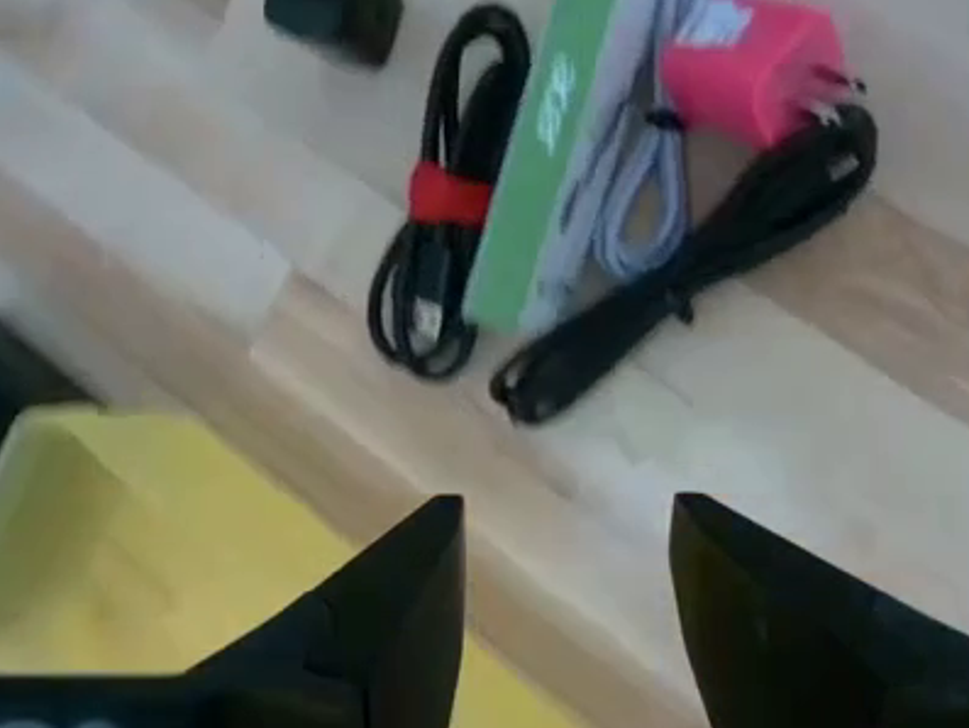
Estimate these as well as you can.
Operator: Horizontally in the camera view, the space between the small black cube located at <335, 3> and the pink charger located at <750, 69> lies on which side of the small black cube located at <335, 3>, left or right?
Options: left | right
Robot: right
Operator: If you average the pixel positions of the pink charger located at <750, 69> and the small black cube located at <335, 3>, is the result to the right or left of the pink charger located at <750, 69>?
Options: right | left
Robot: left
